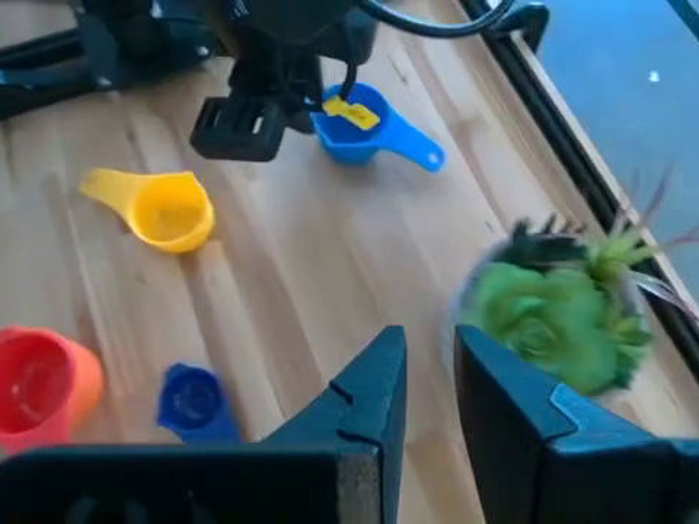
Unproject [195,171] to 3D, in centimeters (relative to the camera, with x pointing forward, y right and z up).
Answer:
(50.7, -15.9, 9.5)

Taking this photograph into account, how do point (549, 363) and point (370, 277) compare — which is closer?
point (549, 363)

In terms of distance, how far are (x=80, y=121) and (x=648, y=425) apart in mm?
650

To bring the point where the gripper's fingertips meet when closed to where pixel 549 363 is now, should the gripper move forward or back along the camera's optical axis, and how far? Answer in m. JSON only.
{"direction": "forward", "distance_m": 0.168}

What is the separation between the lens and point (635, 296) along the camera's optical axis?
1.008ft

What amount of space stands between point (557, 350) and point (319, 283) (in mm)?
244

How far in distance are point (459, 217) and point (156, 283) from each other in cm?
30.5

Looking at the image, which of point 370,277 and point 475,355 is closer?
point 475,355

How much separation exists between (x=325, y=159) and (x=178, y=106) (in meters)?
0.175

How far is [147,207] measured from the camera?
1.521ft

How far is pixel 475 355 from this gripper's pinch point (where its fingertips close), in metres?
0.023

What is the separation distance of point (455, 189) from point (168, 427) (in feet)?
1.143

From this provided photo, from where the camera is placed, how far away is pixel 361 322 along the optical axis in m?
0.448

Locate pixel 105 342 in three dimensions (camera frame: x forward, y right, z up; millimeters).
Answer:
(451, -223, -74)

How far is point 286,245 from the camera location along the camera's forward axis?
0.476 meters

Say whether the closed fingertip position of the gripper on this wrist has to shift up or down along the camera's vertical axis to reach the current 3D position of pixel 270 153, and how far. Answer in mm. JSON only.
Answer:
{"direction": "up", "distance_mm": 84}

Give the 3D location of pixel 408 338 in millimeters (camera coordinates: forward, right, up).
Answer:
(441, 56, -72)

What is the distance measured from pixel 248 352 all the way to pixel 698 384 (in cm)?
42.2

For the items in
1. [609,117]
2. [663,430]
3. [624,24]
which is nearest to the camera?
[663,430]

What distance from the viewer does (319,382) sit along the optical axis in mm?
432

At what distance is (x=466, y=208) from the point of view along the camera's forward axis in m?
0.482

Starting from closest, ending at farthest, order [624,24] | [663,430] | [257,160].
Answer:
[257,160]
[663,430]
[624,24]

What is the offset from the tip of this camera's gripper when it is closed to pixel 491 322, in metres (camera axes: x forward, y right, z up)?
(0.181, 0.069, -0.019)

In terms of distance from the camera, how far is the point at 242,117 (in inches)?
11.54

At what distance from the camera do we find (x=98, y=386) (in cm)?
43.0

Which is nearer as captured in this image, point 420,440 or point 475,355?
point 475,355

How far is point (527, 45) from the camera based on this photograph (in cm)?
54.2
